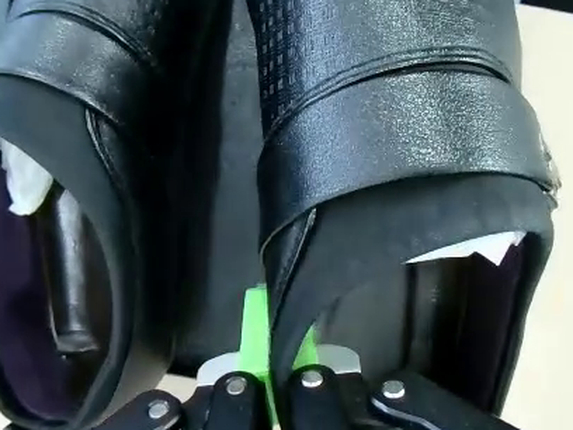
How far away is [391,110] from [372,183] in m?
0.01

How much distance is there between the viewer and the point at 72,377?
0.19 meters

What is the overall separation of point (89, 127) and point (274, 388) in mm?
81

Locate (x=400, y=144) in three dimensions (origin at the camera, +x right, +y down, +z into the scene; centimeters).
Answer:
(2.2, -1.3, 9.4)

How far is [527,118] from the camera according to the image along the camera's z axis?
0.10 m

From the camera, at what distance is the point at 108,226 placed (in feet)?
0.43

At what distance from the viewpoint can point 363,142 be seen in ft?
0.32

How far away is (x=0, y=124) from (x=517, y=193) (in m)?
0.12

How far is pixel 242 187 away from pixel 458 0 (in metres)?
0.13

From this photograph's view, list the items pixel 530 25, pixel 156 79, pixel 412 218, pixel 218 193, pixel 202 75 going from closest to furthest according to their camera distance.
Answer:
pixel 412 218 < pixel 156 79 < pixel 202 75 < pixel 218 193 < pixel 530 25

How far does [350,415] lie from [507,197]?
0.05 m

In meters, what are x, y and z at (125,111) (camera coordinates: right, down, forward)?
(-0.045, -0.028, 0.135)

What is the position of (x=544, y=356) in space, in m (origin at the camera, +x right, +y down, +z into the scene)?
(0.154, 0.087, 0.272)

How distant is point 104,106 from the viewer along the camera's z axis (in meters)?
0.13

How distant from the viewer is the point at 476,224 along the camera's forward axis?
9.0 centimetres

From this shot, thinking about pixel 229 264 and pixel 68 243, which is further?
pixel 229 264

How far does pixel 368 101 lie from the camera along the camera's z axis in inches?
3.88

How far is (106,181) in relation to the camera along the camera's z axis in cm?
13.0

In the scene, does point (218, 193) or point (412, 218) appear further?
point (218, 193)

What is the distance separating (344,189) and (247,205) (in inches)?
4.97

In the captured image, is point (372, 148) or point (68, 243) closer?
point (372, 148)

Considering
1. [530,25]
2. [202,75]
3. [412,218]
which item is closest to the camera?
[412,218]

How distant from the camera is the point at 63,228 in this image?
19.4 centimetres
